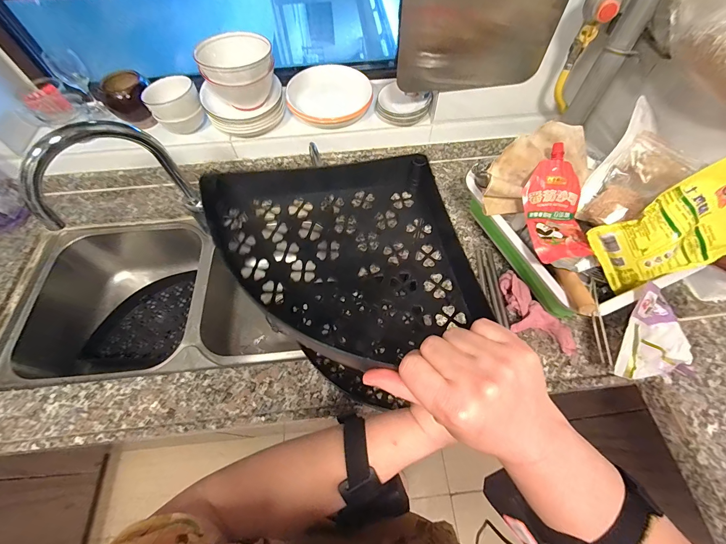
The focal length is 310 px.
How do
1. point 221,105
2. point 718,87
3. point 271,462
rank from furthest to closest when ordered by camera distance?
point 221,105 > point 718,87 > point 271,462

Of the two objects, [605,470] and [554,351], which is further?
[554,351]

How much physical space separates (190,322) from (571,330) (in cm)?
76.0

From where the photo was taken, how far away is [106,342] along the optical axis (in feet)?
2.683

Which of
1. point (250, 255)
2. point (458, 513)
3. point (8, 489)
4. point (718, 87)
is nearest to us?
point (250, 255)

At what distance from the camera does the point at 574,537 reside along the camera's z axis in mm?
208

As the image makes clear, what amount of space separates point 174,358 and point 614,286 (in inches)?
32.62

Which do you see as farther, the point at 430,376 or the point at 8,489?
the point at 8,489

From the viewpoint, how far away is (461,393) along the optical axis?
191mm

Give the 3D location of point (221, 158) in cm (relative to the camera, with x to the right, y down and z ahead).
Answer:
(-35.2, -28.3, 77.8)

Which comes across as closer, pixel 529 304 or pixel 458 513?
pixel 529 304

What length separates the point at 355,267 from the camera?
34.0cm

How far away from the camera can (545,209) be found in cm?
54.7

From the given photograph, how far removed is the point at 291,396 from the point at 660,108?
37.26 inches

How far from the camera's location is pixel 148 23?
81.7 cm

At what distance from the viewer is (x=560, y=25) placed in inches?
23.79

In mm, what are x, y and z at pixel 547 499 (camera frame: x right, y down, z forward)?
(125, 154, 213)

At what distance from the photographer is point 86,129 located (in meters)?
0.485

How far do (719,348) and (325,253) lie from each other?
2.512 feet

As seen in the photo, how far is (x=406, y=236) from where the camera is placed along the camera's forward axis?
14.23 inches

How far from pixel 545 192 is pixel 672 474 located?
619 millimetres

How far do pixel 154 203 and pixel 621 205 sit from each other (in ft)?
3.280

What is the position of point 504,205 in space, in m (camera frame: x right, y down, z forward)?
(0.262, -0.122, 0.579)
